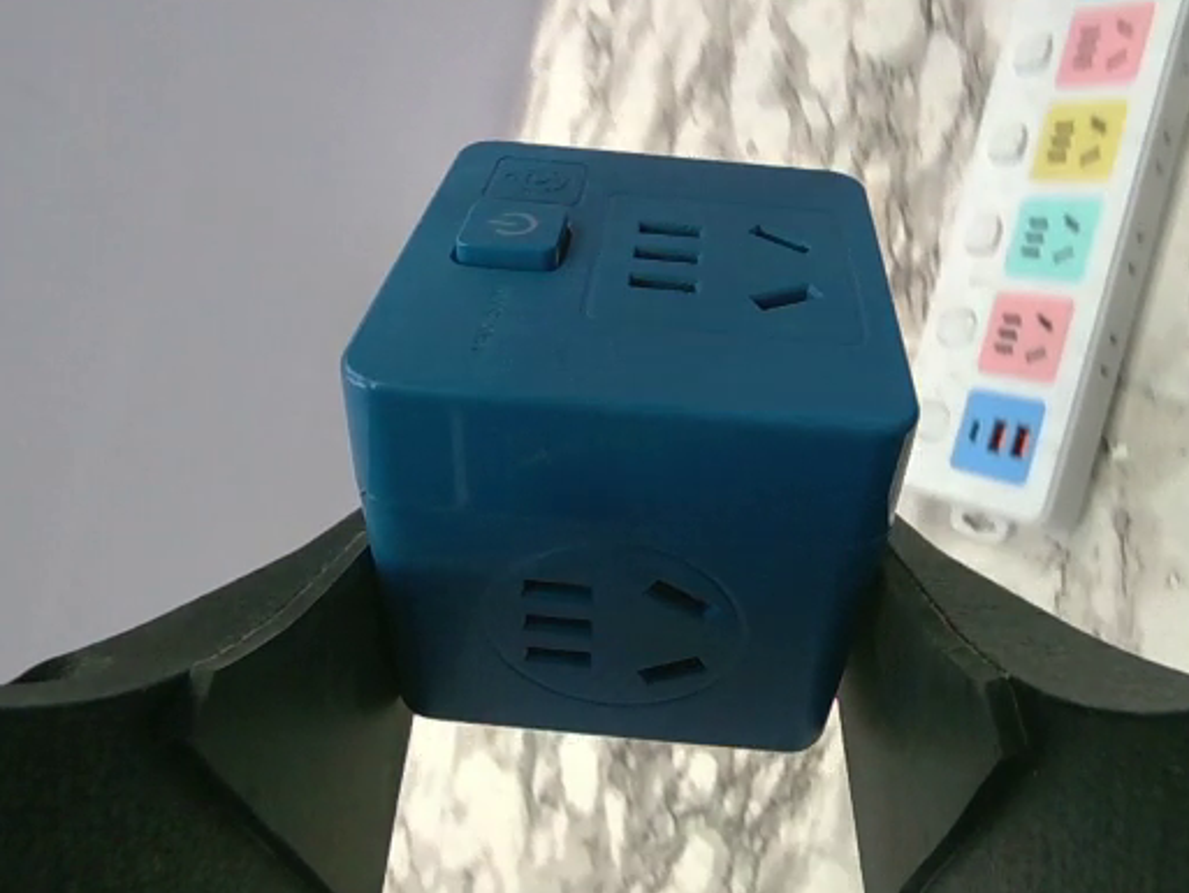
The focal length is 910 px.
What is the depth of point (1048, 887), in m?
0.064
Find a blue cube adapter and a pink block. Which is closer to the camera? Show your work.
Blue cube adapter: pixel (629, 395), depth ≈ 8.9 cm
Pink block: pixel (1020, 349), depth ≈ 36.8 cm
Compare the depths: 8.9 < 36.8
Closer to the camera: blue cube adapter
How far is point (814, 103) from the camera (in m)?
0.527
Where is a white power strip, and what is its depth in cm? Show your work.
Location: (1058, 228)
Edges: (978, 139), (1168, 192)
Size in pixels = √((1168 - 978)² + (192 - 139)²) = 197 px
Actual size ≈ 8.1 cm
Distance from the camera = focal length × actual size / size in pixels = 910 × 8.1 / 197 = 37.4 cm
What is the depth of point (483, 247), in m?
0.104
